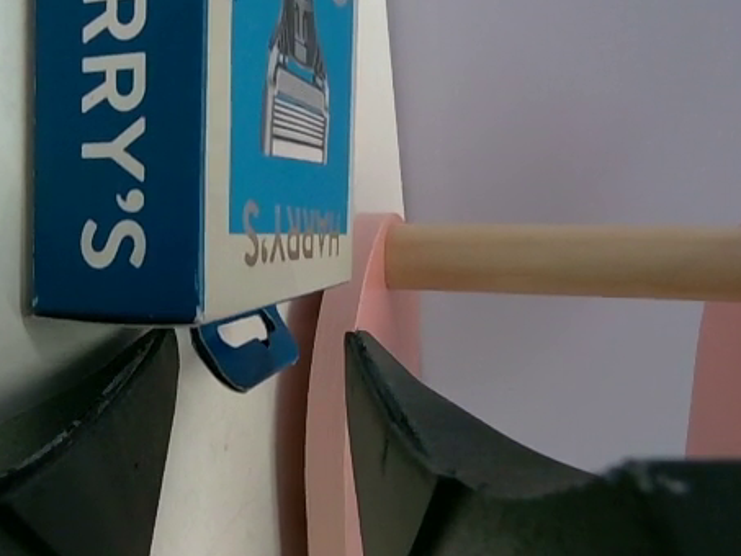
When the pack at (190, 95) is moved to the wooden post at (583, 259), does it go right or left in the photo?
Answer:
Right
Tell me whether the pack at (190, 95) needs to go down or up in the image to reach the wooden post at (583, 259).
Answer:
Down
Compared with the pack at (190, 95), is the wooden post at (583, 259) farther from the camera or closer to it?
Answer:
Farther
